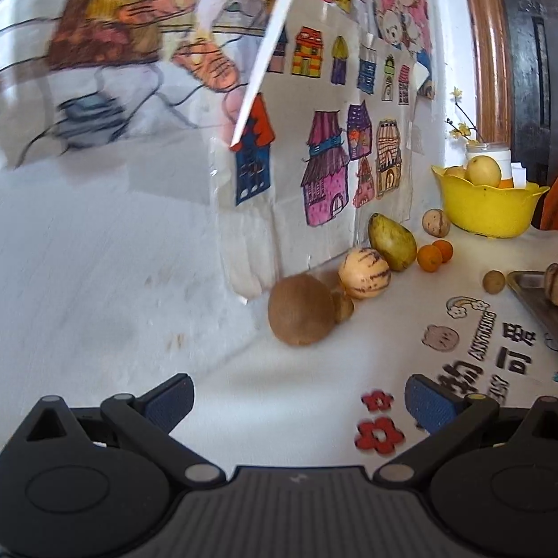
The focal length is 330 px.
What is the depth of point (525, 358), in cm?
23.5
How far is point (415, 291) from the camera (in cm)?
34.6
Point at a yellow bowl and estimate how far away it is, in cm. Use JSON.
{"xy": [490, 206], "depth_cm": 43.7}
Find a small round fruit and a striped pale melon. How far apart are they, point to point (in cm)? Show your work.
Small round fruit: pixel (494, 282), depth ~ 32.7 cm
Striped pale melon: pixel (364, 272), depth ~ 31.4 cm
Difference in the image plane ~ 15.7 cm
Depth difference = 32.7 - 31.4 = 1.3 cm
Total distance = sqrt(difference in the image plane**2 + depth difference**2) = sqrt(15.7**2 + 1.3**2) = 15.8 cm
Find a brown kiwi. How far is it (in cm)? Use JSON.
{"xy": [299, 310], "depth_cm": 25.6}
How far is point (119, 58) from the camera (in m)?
0.12
